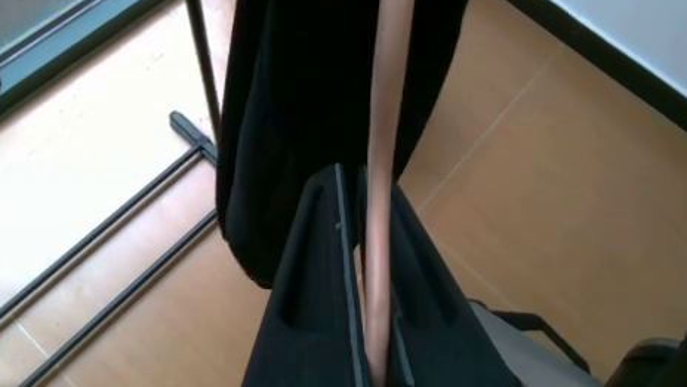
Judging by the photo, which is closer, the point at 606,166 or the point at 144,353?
the point at 144,353

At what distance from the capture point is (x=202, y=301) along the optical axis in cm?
110.7

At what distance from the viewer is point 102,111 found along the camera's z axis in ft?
4.10

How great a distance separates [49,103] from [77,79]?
99mm

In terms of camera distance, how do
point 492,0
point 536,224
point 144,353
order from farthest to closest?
point 492,0, point 536,224, point 144,353

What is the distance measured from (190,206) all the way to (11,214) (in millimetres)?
430

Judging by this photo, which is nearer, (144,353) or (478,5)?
(144,353)

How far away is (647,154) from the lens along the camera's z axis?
1.44 m

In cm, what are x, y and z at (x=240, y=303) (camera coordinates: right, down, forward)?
(-24.6, 25.9, 111.9)

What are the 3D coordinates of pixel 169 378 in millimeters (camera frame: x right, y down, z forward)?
(-388, 411, 1035)

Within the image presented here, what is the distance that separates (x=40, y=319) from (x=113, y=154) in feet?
1.41

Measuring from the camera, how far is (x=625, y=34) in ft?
4.70

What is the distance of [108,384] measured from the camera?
39.81 inches

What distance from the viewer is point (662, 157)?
144.3 centimetres

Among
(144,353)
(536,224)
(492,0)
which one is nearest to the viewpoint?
(144,353)

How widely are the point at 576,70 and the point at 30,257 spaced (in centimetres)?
160.3

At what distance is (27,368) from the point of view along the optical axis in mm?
996

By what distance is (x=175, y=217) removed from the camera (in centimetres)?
117.0

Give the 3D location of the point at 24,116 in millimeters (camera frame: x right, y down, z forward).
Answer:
(-843, -203, 1218)

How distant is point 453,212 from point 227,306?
0.63 metres

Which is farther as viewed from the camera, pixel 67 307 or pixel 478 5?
pixel 478 5

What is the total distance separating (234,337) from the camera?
1.09 m

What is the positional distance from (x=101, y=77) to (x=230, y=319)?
754mm
